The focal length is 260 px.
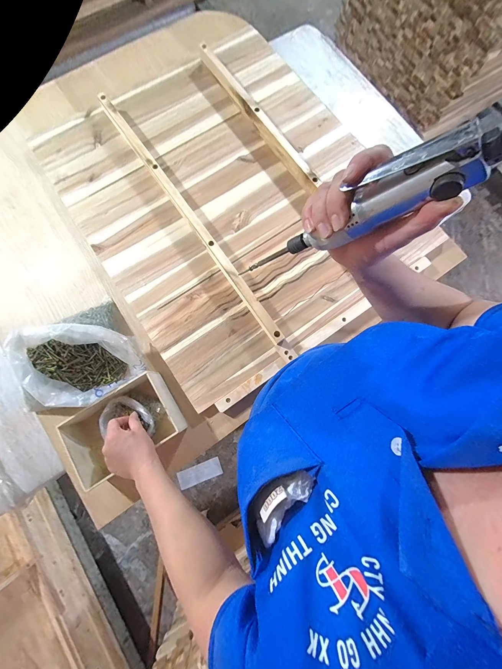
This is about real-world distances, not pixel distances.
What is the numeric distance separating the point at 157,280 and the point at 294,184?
407 millimetres

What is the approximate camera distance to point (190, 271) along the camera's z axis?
23.64 inches

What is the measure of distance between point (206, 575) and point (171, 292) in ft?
1.611

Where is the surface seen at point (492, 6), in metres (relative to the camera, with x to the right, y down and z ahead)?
(0.880, -1.196, 0.952)

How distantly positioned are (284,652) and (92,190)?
825 millimetres

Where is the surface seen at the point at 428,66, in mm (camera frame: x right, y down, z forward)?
(802, -1212, 1178)

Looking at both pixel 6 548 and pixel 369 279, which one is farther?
pixel 6 548

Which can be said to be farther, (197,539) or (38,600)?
(38,600)

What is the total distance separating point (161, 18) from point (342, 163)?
2.522ft

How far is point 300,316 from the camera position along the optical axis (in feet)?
1.910

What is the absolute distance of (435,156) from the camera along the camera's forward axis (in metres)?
0.179

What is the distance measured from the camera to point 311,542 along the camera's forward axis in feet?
0.563

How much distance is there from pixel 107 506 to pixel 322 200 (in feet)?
2.111

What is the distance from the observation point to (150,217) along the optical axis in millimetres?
626

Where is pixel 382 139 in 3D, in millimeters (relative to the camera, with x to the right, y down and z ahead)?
(386, -571, 765)

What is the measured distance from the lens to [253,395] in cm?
55.0

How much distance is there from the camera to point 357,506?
16.2cm

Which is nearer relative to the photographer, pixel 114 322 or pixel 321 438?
pixel 321 438

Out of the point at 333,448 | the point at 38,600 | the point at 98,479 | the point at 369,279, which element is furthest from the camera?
the point at 38,600

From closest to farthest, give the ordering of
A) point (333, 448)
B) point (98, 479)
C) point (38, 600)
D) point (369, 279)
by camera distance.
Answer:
point (333, 448) < point (369, 279) < point (98, 479) < point (38, 600)

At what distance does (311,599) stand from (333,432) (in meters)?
0.101

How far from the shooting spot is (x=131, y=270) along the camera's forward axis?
608 mm

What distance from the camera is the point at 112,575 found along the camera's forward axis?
3.582 feet
